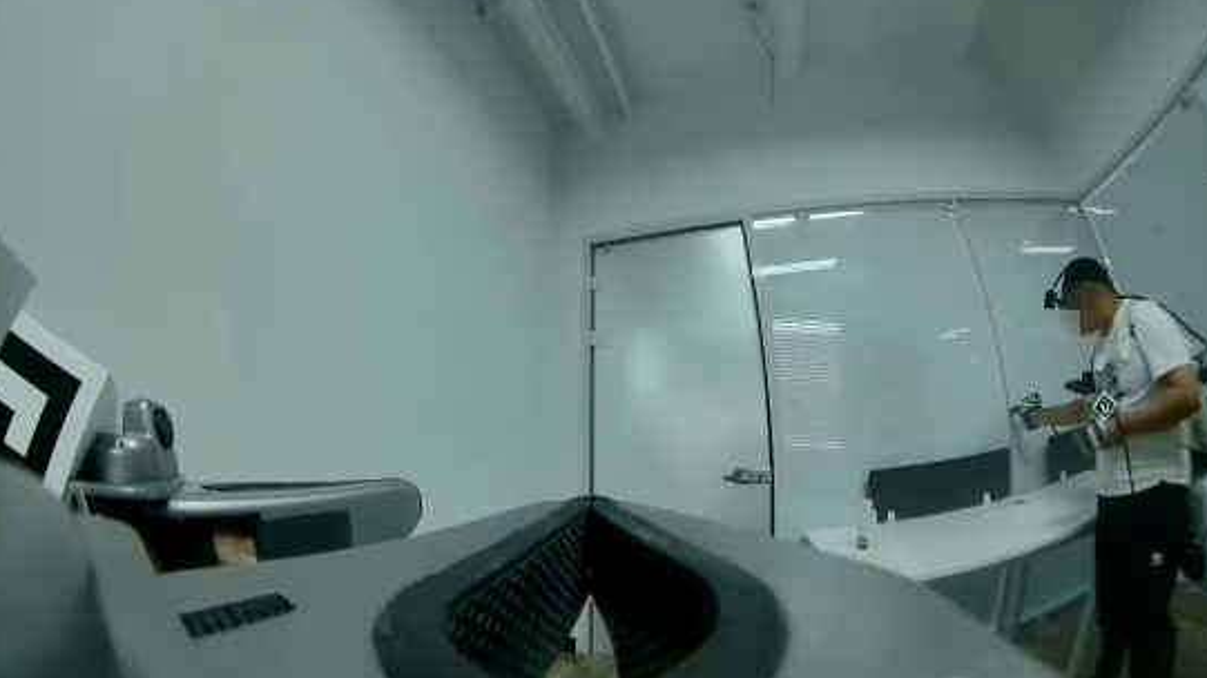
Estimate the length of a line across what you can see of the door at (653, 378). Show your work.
Actual span ≈ 91.7 cm
Edges: (590, 380), (766, 377)
Apparent span = √((766 − 590)² + (380 − 377)²) = 176 px
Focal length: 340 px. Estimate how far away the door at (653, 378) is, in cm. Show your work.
Distance from the camera = focal length × actual span ÷ apparent span = 340 × 91.7 ÷ 176 = 177.1 cm
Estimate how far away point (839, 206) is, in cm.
156.1
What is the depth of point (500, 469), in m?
1.438
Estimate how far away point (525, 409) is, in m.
1.692
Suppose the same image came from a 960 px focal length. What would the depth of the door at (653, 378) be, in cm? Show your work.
Distance from the camera = focal length × actual span ÷ apparent span = 960 × 91.7 ÷ 176 = 500.2 cm
